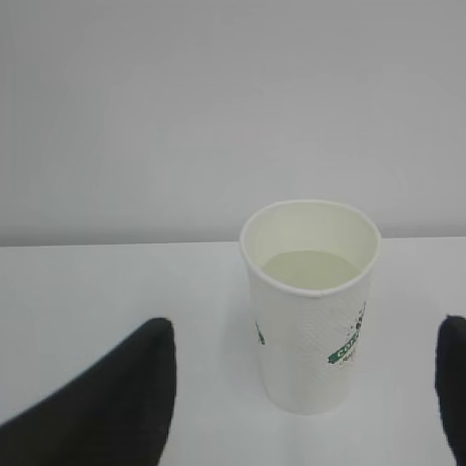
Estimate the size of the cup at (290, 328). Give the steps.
Real size ≈ 13.1 cm
Edges: (274, 402), (319, 200)
Size in the image = √((319 - 274)² + (402 - 200)²) = 207 px
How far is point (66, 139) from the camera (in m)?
0.43
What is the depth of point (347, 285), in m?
0.24
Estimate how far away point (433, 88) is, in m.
0.42
